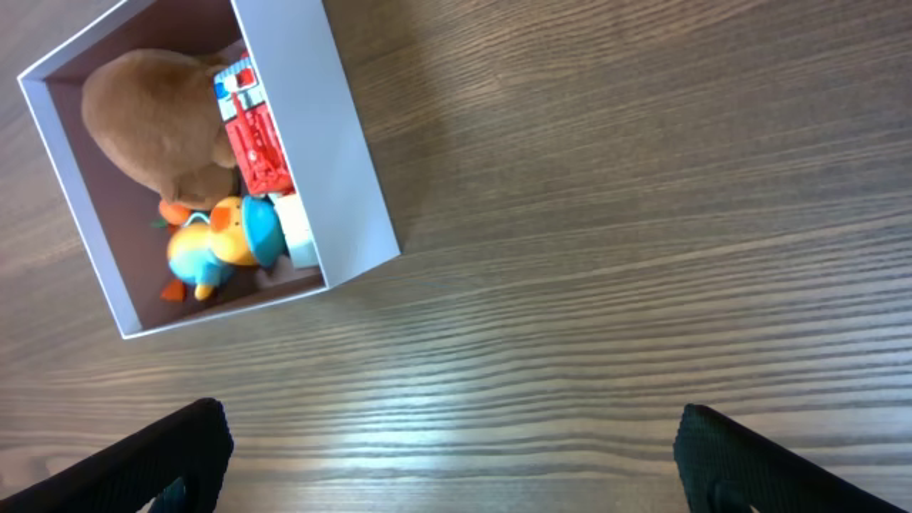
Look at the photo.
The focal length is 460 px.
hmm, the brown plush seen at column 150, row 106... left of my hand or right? Left.
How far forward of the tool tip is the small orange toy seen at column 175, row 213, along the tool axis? 25.1cm.
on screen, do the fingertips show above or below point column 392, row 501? Above.
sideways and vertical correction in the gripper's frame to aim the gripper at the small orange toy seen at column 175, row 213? Left: 20.7cm; down: 4.2cm.
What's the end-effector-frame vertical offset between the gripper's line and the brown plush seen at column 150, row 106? Up: 3.7cm.
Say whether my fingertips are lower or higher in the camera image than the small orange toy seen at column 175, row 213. Lower.
